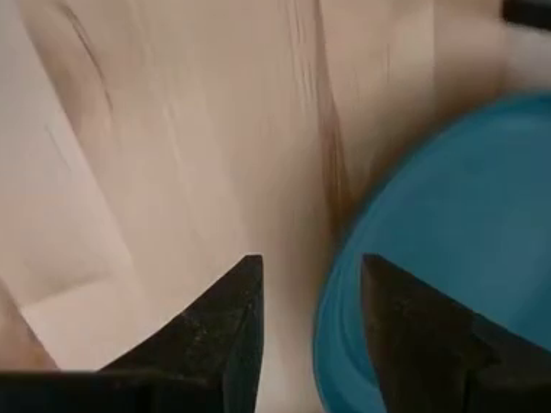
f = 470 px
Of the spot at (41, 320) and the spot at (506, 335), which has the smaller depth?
spot at (506, 335)
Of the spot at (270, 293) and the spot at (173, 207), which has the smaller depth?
spot at (173, 207)
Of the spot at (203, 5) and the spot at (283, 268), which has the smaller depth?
spot at (203, 5)
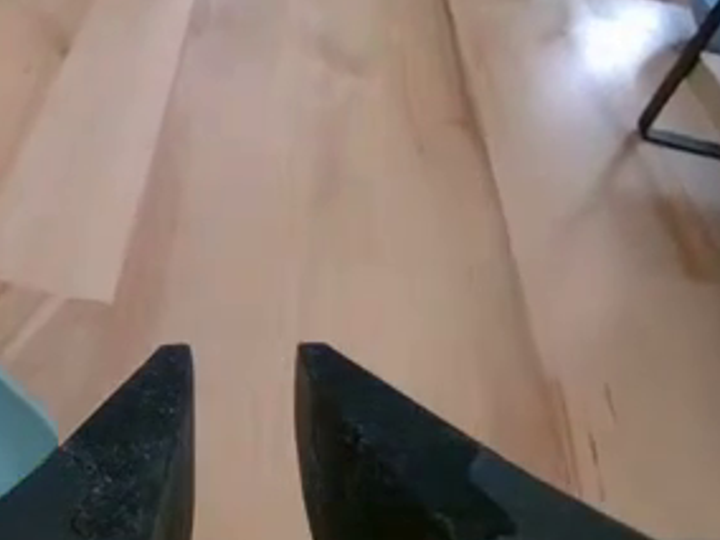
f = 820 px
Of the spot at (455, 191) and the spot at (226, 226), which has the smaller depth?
spot at (226, 226)
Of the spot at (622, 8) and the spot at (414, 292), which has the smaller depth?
spot at (414, 292)
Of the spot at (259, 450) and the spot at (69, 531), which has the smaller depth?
spot at (69, 531)
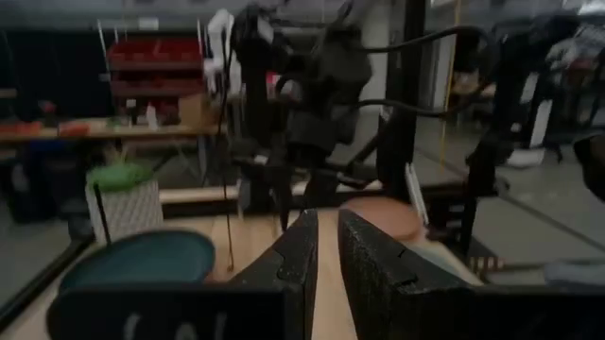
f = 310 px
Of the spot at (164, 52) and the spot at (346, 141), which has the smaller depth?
spot at (346, 141)
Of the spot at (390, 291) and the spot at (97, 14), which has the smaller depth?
spot at (390, 291)
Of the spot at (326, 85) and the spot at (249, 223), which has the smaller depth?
spot at (326, 85)
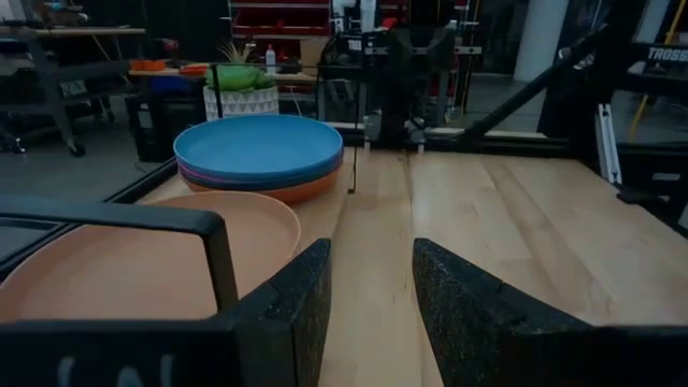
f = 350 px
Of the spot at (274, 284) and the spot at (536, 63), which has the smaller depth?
spot at (274, 284)
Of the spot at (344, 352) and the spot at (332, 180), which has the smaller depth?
spot at (344, 352)
